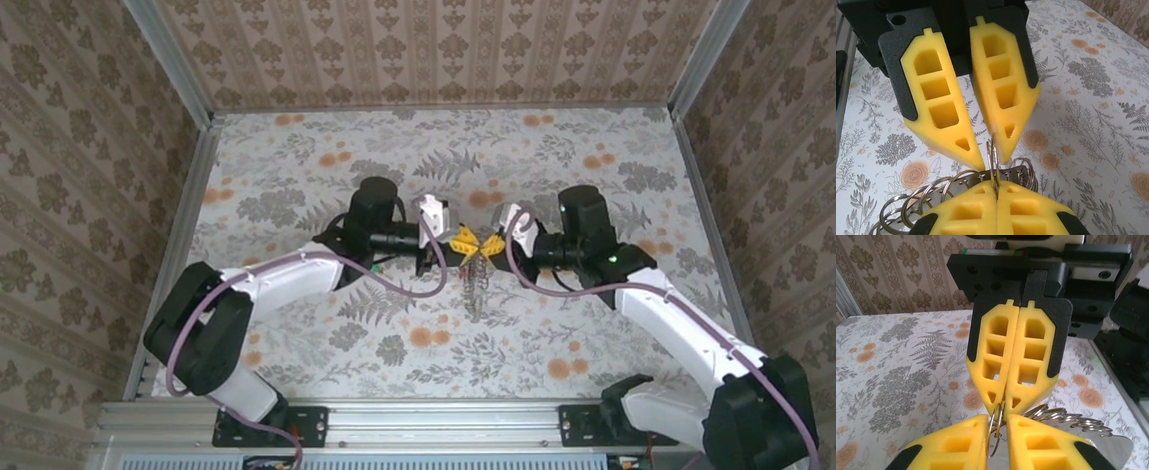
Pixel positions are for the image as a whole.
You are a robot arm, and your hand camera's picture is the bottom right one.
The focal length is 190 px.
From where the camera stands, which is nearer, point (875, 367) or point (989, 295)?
point (989, 295)

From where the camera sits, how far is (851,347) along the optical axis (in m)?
0.487

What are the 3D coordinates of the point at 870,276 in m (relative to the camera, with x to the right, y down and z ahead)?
(-0.390, -0.242, 0.597)

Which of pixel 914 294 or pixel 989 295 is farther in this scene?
pixel 914 294

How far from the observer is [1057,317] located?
95 millimetres

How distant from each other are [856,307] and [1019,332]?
763 mm

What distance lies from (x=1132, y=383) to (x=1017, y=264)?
0.341m

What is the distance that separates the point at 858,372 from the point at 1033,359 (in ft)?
1.463

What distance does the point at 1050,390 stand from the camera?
10.1 cm

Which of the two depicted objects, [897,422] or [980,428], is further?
[897,422]

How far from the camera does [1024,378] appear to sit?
11.2cm

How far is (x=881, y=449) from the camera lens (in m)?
0.280

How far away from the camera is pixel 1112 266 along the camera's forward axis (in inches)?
3.99

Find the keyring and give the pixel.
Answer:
(995, 440)

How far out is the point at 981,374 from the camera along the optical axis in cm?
10.5

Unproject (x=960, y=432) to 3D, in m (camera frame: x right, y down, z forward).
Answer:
(-0.013, 0.030, 0.072)

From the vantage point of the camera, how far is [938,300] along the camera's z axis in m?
0.646

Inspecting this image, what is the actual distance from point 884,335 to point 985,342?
51.2cm
